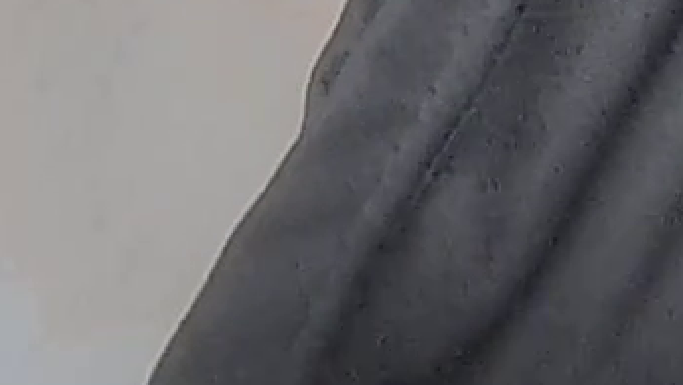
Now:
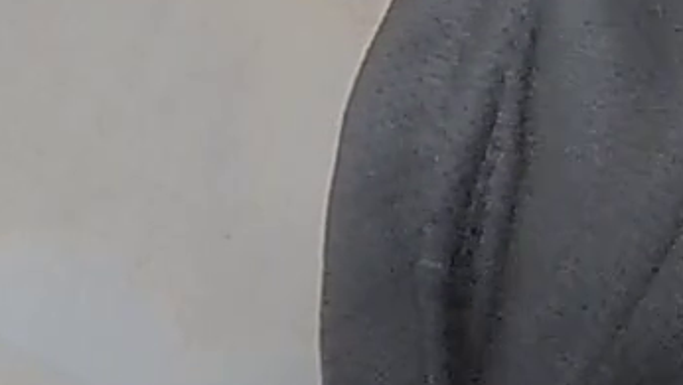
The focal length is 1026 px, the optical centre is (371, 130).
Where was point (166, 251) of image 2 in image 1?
[37, 237]
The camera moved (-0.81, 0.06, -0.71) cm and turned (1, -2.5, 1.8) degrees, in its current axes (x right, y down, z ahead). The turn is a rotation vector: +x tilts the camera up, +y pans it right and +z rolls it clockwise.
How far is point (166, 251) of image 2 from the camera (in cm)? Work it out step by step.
Same point in image 1: (37, 237)
Lens distortion: too large to triangulate
Depth: about 12.2 cm
